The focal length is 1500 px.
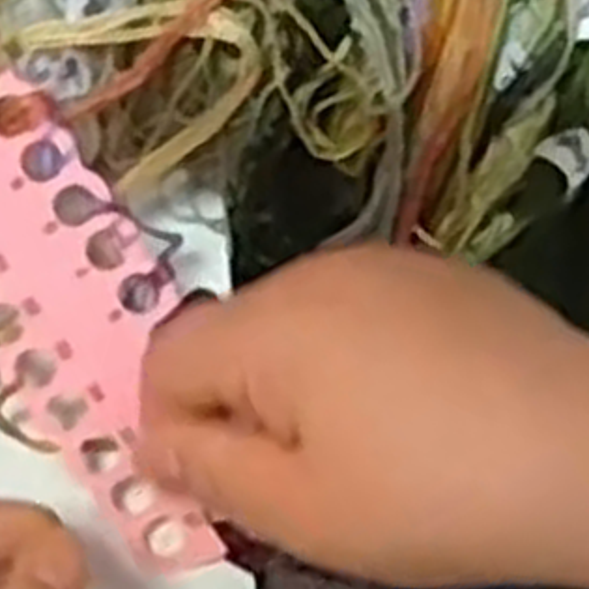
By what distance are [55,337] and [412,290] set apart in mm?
129

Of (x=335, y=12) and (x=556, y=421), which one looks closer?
(x=556, y=421)

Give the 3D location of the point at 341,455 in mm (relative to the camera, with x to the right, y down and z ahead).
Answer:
(10, 35, 334)

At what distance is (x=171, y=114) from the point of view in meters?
0.444

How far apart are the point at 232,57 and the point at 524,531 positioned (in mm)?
168

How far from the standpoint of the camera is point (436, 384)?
32.6 centimetres

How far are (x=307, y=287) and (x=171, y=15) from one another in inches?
4.06

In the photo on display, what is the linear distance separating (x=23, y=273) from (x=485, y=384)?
0.159 m

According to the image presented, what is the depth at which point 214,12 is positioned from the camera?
16.40 inches

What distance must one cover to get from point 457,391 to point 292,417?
38mm

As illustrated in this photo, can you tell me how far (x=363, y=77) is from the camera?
425 mm

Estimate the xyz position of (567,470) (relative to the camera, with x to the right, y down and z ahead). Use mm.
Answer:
(56, 36, 318)

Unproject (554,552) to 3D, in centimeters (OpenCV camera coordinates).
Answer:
(5.4, 5.3, 32.1)

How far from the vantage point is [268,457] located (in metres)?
0.349

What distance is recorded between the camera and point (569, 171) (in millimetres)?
451

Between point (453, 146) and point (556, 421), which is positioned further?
point (453, 146)

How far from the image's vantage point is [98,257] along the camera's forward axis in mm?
429

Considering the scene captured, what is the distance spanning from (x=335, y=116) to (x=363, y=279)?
104 millimetres

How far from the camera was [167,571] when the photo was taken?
17.49 inches

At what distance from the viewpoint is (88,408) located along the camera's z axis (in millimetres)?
444
